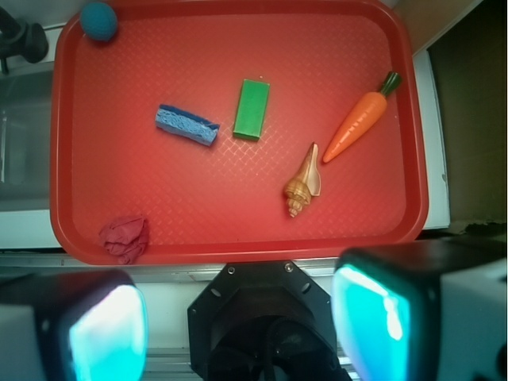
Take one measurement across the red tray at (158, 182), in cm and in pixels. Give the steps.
Physical span ≈ 41.6 cm
Edge pixels: (51, 132), (421, 132)
Span in the image = 421 - 51 = 370 px
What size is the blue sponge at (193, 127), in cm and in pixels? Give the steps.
Physical span ≈ 6.9 cm
Edge pixels: (157, 114), (216, 136)
Span in the image = √((216 - 157)² + (136 - 114)²) = 63 px
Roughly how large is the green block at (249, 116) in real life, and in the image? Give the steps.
Physical span ≈ 6.5 cm
Edge pixels: (245, 138), (257, 81)
Span in the image = √((257 - 245)² + (138 - 81)²) = 58 px
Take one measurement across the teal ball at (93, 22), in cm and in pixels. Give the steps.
Physical span ≈ 4.1 cm
Edge pixels: (80, 22), (117, 22)
Span in the image = 117 - 80 = 37 px
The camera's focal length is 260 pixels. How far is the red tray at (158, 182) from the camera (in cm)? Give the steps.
Depth = focal length · physical span / span in the image = 260 · 41.6 / 370 = 29.2 cm
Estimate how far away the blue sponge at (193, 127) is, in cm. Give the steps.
Depth = focal length · physical span / span in the image = 260 · 6.9 / 63 = 28.5 cm
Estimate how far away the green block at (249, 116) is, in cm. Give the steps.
Depth = focal length · physical span / span in the image = 260 · 6.5 / 58 = 29.1 cm
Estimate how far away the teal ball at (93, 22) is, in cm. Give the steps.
Depth = focal length · physical span / span in the image = 260 · 4.1 / 37 = 28.8 cm
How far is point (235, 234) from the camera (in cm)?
29.1
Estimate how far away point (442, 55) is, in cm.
29.2
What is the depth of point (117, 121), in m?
0.298
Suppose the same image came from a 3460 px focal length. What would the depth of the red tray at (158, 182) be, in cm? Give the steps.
Depth = focal length · physical span / span in the image = 3460 · 41.6 / 370 = 389.0 cm
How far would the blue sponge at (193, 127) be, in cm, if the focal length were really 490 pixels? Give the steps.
Depth = focal length · physical span / span in the image = 490 · 6.9 / 63 = 53.7 cm
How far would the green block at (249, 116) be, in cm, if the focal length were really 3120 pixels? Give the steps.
Depth = focal length · physical span / span in the image = 3120 · 6.5 / 58 = 349.7 cm
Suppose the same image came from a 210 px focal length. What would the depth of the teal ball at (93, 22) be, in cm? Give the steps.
Depth = focal length · physical span / span in the image = 210 · 4.1 / 37 = 23.3 cm
